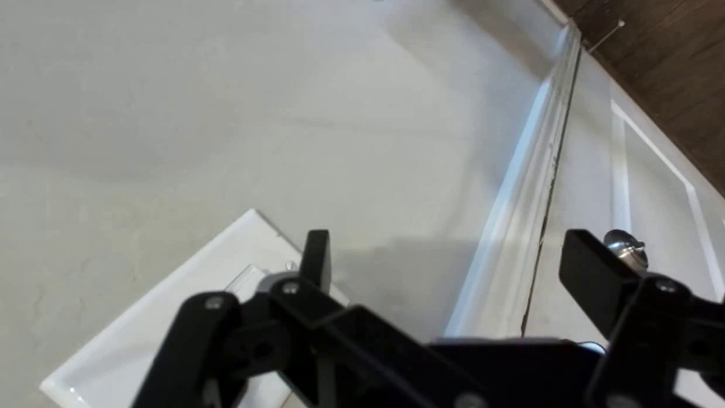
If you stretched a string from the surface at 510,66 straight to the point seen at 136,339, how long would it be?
About 0.662 m
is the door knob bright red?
no, it's shiny silver metal.
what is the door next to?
the door is next to a white frame on the pale wall.
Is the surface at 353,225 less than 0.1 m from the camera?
No
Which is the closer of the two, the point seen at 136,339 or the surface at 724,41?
The point seen at 136,339
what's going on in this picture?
a black gripper is in front of a pale wall with a white switch plate, near a white door with a shiny metal knob and a patch of brown floor.
